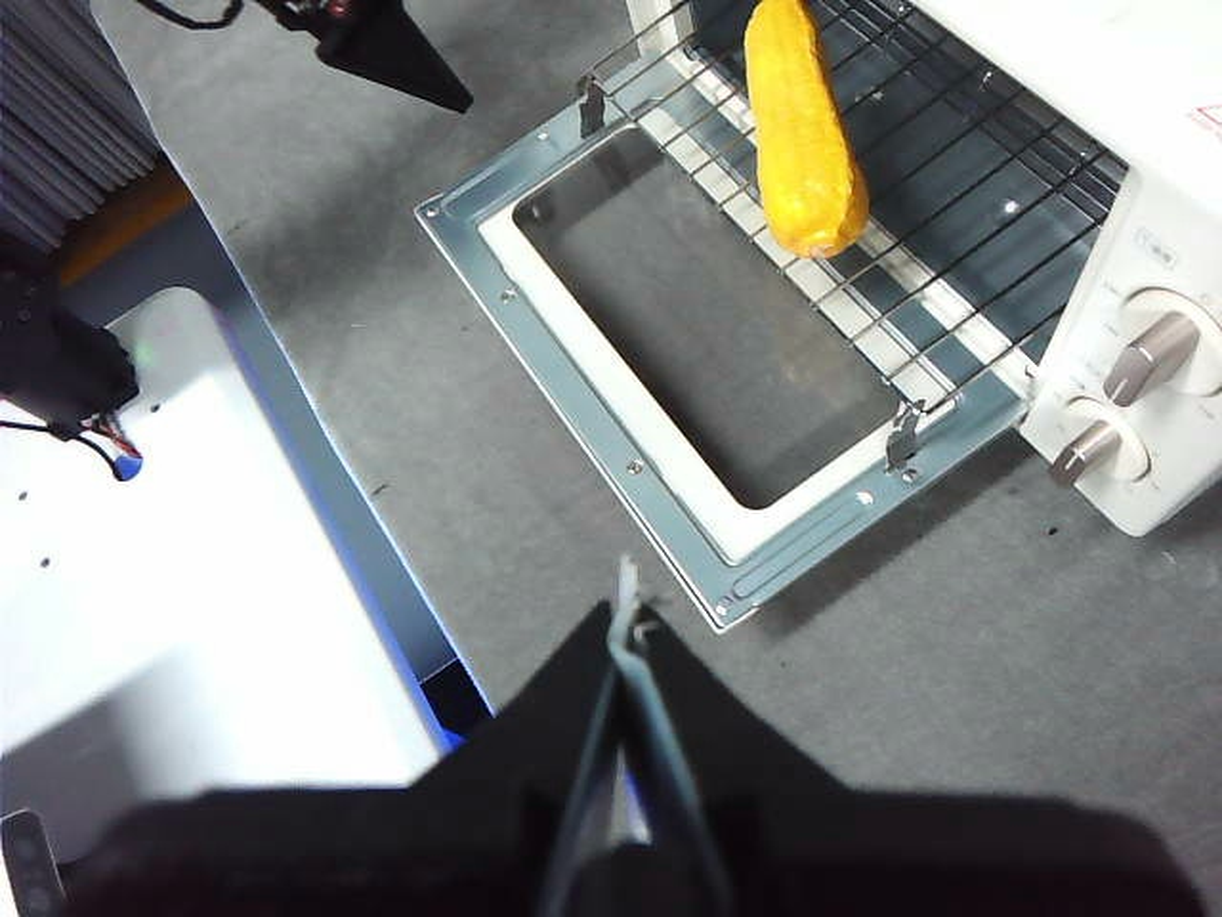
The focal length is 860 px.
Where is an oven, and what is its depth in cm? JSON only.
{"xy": [760, 396], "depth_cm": 44.1}
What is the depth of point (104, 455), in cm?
50.3
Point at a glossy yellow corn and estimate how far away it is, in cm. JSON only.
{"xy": [812, 186], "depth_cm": 34.4}
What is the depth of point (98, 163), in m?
1.626
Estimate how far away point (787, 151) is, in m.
0.353
